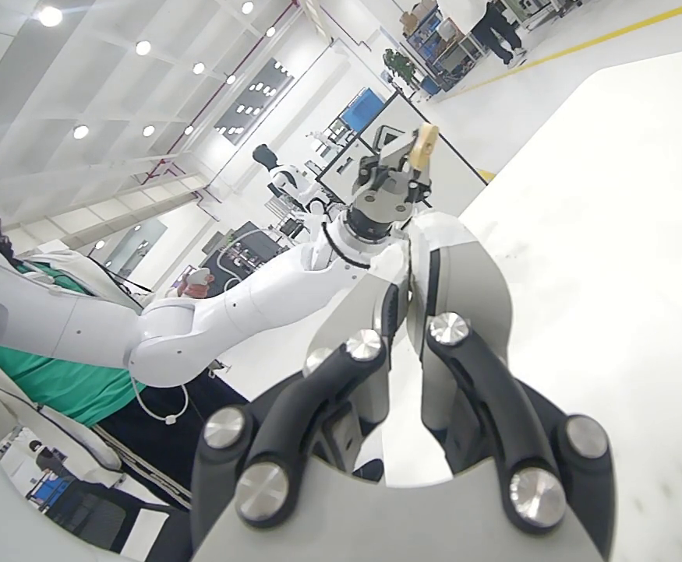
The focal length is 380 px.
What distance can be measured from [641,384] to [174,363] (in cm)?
54.4

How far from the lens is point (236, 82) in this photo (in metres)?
5.79

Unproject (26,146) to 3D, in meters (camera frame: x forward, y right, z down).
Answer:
(4.037, -3.397, -1.441)

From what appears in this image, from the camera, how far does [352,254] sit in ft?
1.53

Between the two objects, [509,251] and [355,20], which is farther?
[355,20]

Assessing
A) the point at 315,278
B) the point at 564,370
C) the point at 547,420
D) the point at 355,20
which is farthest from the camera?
the point at 355,20

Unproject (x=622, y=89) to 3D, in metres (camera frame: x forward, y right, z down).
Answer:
(0.434, 0.383, -0.260)

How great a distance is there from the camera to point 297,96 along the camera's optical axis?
5718 mm

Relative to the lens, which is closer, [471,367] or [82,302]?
[471,367]

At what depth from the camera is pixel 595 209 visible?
1.125 feet

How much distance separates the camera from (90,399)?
3.133 feet

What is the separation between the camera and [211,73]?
568.2 centimetres

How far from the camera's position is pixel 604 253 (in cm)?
30.1

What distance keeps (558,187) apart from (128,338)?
61.7cm

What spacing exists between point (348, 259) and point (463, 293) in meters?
0.38

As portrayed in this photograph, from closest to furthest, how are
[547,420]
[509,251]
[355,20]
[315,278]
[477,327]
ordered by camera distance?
[547,420] → [477,327] → [509,251] → [315,278] → [355,20]

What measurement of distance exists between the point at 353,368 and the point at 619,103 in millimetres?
556

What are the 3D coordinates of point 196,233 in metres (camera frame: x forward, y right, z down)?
(5.883, -2.192, -0.757)

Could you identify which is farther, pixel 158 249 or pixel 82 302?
pixel 158 249

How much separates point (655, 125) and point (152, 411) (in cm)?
117.8

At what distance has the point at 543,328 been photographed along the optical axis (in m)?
0.31

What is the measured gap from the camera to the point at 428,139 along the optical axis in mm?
350

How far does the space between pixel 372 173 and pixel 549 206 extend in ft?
0.72
